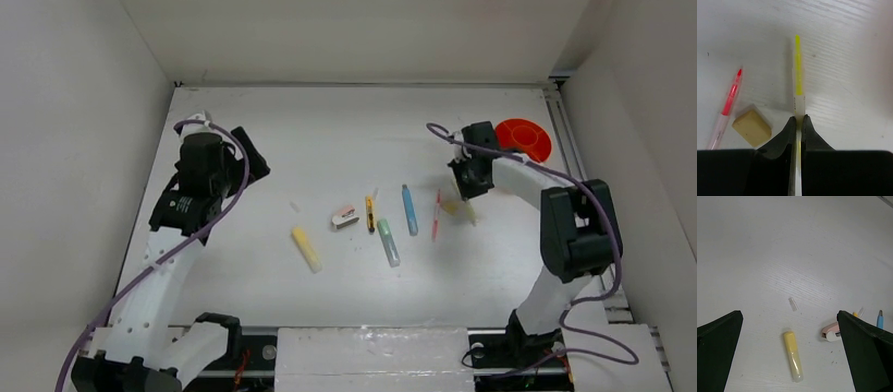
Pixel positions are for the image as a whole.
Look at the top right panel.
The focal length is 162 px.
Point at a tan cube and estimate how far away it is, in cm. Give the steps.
Position in the image: (751, 125)
Edges: (743, 138), (762, 118)
Size in pixels = √((762 - 743)² + (138 - 118)²) = 28 px
Actual size ≈ 2.6 cm
Distance = focal length × actual size / size in pixels = 162 × 2.6 / 28 = 15.0 cm
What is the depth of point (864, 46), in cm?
13.8
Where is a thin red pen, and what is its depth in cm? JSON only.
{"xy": [728, 102], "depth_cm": 14.7}
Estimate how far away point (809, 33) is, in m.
0.130
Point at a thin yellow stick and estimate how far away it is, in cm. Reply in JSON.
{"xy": [797, 69], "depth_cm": 14.0}
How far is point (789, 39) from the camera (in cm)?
13.0
